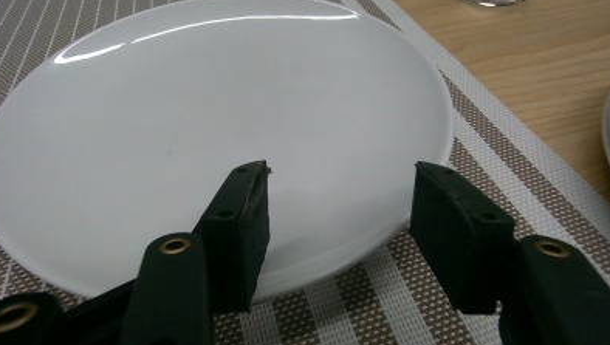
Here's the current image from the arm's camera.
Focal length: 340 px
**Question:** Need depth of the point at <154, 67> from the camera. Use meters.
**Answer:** Maybe 0.237 m.

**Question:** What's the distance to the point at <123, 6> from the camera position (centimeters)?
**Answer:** It's about 33.7 cm away.

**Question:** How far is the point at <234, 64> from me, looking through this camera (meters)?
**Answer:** Estimated at 0.246 m.

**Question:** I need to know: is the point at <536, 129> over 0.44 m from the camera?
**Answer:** nope

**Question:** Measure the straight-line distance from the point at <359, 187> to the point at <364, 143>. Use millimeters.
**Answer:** My estimate is 34 mm.

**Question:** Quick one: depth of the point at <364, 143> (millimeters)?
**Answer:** I'd say 195 mm.

